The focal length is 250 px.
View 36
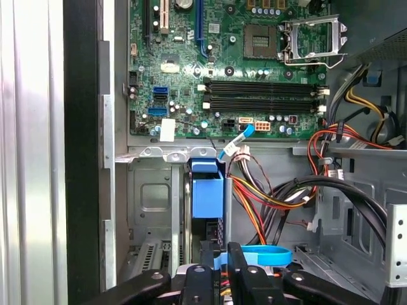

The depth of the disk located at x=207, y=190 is 16.8 centimeters.
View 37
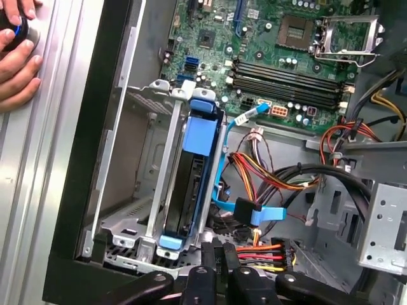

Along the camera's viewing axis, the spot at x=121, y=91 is 18.1 centimeters out.
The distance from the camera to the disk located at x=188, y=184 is 19.3 centimeters.
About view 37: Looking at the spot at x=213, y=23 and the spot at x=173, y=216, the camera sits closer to the spot at x=173, y=216.
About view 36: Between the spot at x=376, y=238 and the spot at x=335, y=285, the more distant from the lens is the spot at x=376, y=238.
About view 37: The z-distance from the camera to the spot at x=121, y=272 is 17.9 centimeters.
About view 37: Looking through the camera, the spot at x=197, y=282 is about 9.9 centimeters away.
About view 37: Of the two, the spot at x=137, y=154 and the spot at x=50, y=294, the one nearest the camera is the spot at x=50, y=294.
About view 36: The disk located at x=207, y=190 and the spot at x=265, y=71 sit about 20.2 centimeters from each other.
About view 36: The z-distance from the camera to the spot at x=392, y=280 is 17.8 centimeters.
